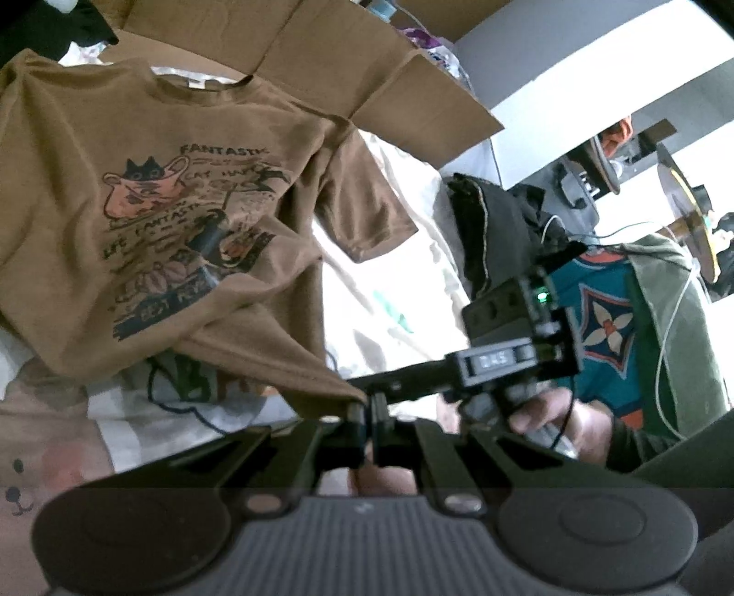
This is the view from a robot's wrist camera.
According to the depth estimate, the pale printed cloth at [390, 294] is 42.7 cm from the camera.
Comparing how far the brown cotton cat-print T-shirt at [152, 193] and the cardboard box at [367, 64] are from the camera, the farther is the cardboard box.
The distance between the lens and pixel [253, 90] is 36.2 cm.
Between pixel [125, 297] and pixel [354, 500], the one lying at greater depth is pixel [125, 297].
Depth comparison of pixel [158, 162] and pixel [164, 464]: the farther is pixel [158, 162].
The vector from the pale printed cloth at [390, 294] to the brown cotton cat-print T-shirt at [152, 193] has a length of 29.9 cm.
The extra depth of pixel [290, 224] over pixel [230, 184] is 4.4 cm.
